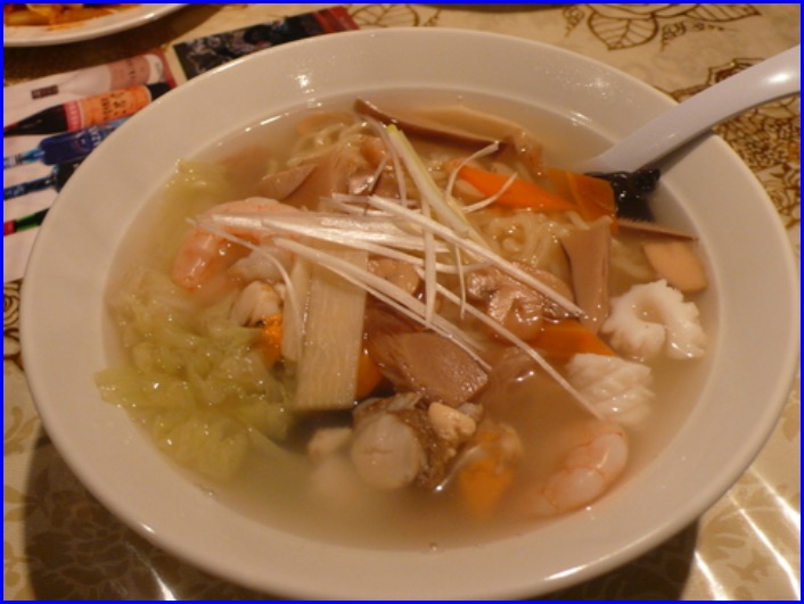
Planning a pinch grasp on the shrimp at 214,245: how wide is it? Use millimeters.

17 millimeters

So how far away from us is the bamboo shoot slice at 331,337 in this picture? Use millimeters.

280 millimeters

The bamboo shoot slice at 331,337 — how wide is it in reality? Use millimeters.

17 millimeters

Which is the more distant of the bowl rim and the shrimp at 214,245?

the shrimp

